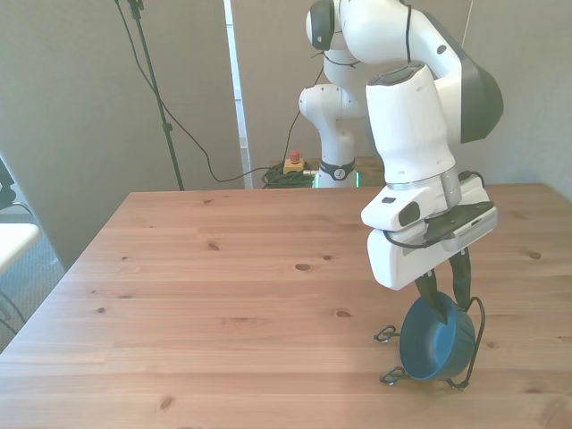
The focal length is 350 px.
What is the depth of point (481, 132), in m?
0.473
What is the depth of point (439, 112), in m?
0.408
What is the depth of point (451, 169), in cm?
42.5
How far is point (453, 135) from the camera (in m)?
0.480
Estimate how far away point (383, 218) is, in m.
0.420
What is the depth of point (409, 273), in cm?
44.8
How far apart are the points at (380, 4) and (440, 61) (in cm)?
15.5
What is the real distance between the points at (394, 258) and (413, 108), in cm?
17.8
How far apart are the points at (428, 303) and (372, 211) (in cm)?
16.6
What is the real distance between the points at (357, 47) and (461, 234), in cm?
36.9
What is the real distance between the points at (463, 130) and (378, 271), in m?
0.223
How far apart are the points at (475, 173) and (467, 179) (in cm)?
1.9
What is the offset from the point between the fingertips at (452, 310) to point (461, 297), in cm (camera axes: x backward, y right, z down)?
-0.6, 1.6, -1.8
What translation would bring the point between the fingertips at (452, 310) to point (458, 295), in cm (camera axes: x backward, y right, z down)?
-1.1, 1.3, -2.0
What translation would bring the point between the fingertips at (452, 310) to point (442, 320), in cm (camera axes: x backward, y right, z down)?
2.1, -2.4, 0.8
